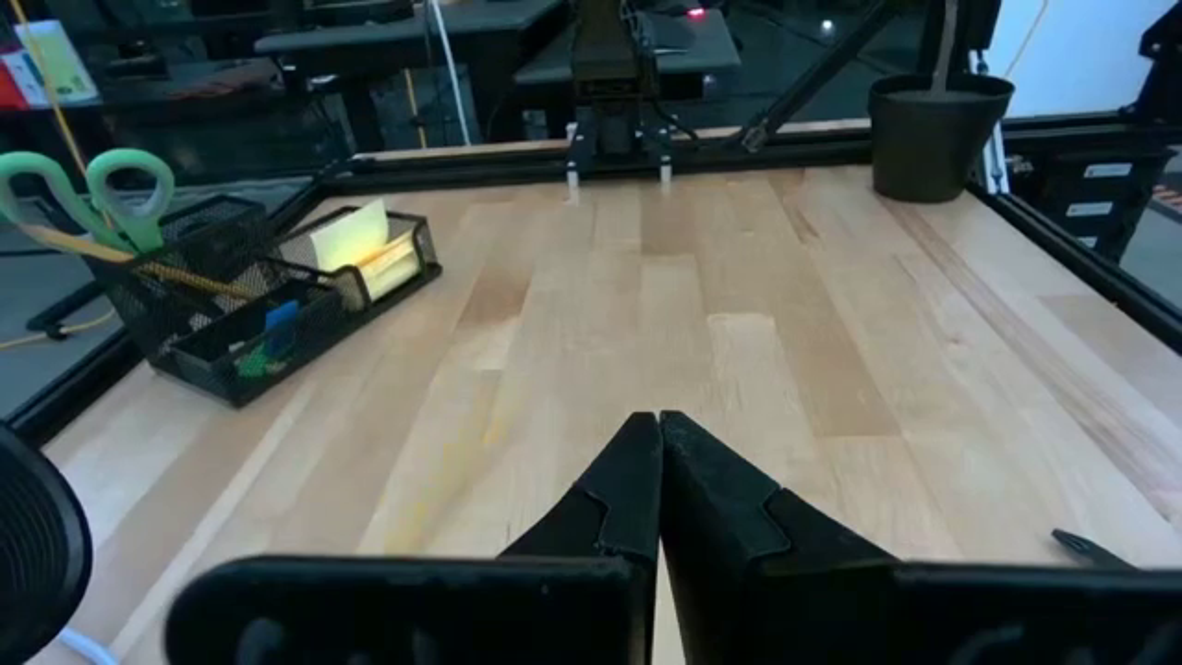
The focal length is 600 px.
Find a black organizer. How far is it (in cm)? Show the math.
Position in the image: (228, 303)
Edges: (230, 198), (322, 351)
Span in pixels = √((322 − 230)² + (351 − 198)²) = 179 px
Actual span ≈ 13.5 cm
Depth = focal length × actual span ÷ span in pixels = 600 × 13.5 ÷ 179 = 45.3 cm
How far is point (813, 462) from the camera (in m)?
0.314
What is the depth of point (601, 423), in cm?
35.4
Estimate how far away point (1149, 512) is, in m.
0.274
